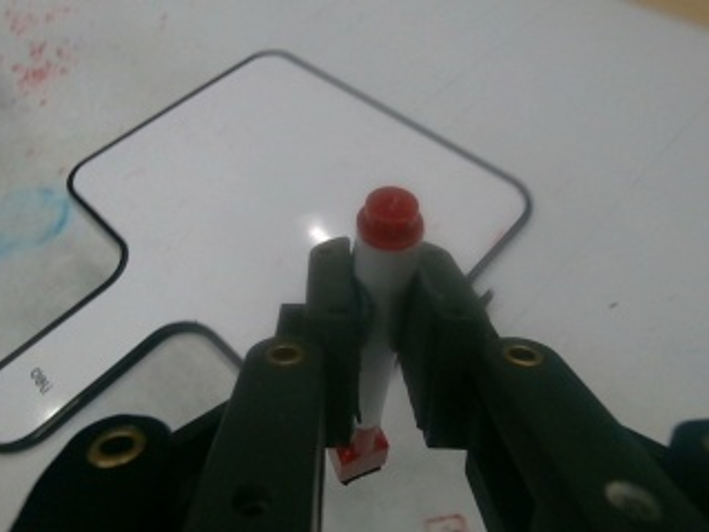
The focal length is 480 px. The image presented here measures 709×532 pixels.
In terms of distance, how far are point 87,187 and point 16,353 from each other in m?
0.095

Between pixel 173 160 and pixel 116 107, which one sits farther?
pixel 116 107

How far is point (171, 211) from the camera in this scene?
0.243 meters

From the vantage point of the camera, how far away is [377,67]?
0.310 meters

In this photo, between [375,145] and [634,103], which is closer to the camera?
[375,145]

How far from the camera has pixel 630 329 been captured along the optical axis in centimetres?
20.9

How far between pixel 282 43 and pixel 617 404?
29.0 centimetres

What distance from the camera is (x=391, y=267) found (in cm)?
8.7

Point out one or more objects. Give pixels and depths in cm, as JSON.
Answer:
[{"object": "white marker", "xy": [377, 333], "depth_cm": 9.6}]

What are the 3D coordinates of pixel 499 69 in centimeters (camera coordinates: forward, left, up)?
(30.6, -9.1, 12.4)

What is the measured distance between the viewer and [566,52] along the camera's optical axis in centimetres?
31.5

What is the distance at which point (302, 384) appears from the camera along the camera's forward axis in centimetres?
6.5

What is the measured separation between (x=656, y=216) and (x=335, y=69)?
0.202 m

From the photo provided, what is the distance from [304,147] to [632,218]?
0.172 m

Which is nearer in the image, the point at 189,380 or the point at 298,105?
the point at 189,380

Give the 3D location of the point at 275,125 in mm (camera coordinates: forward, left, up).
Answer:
(278, 46, 82)

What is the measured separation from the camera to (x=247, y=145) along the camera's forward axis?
0.269m

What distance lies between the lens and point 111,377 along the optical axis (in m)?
0.196
